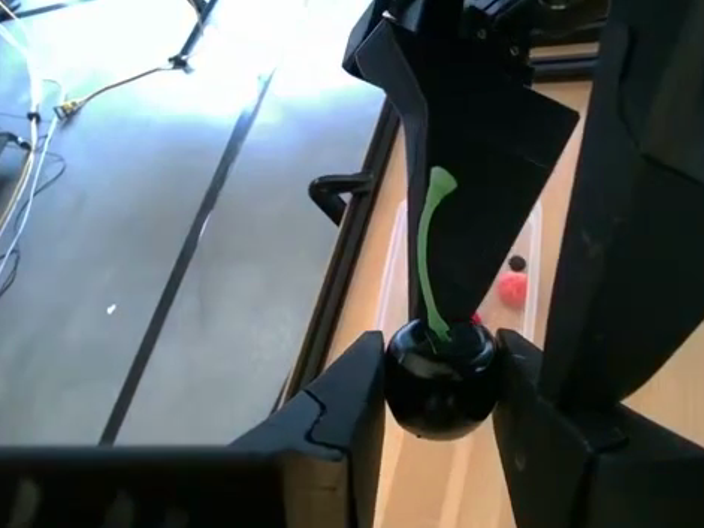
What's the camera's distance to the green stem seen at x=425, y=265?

About 9.1 centimeters.

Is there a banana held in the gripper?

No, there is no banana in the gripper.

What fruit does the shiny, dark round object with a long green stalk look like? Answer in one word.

Cherry

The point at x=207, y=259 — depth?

It's 183.0 centimeters away.

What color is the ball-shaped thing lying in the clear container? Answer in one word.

Red

